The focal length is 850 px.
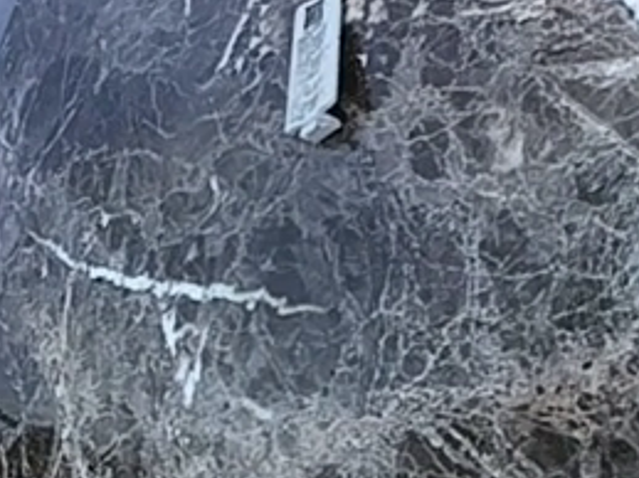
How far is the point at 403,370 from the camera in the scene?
8.25 inches

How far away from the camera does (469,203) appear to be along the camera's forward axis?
20.8cm

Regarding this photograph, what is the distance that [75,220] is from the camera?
1.361 ft

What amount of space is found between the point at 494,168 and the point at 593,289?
4.4cm

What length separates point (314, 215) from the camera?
25.5 centimetres

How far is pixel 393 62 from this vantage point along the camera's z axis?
0.806 feet

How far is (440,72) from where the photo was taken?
0.228 m

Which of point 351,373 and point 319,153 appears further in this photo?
point 319,153

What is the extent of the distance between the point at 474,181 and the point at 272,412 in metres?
0.092

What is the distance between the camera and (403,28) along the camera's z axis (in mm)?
246

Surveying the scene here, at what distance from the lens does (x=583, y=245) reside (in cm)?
17.8

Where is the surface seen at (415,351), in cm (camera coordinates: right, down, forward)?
(2.4, 2.7, 20.8)

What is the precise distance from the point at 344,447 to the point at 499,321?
57 millimetres

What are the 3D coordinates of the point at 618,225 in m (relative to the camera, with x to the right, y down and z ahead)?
(0.063, -0.004, 0.172)

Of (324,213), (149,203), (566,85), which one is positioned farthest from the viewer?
(149,203)

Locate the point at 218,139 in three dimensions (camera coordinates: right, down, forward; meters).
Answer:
(-0.038, -0.038, 0.316)

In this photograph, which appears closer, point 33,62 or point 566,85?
point 566,85

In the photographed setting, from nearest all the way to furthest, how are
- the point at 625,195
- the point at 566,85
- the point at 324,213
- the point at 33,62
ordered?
the point at 625,195
the point at 566,85
the point at 324,213
the point at 33,62

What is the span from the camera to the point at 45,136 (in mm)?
488

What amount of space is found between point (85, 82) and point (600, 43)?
1.102 feet

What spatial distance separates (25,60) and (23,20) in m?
0.059

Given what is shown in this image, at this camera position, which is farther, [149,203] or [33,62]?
[33,62]

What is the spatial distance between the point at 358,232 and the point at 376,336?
1.27 inches
